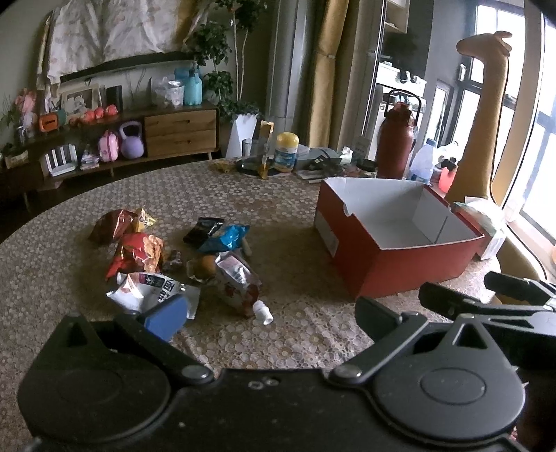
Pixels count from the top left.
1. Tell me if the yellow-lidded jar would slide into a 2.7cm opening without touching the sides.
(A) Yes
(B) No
(B) No
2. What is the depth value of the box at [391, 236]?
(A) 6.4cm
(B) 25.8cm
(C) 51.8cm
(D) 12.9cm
(C) 51.8cm
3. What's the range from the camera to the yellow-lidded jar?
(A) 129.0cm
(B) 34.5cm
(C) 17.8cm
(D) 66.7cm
(D) 66.7cm
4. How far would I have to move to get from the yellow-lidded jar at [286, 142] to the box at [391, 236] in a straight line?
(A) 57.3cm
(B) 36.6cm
(B) 36.6cm
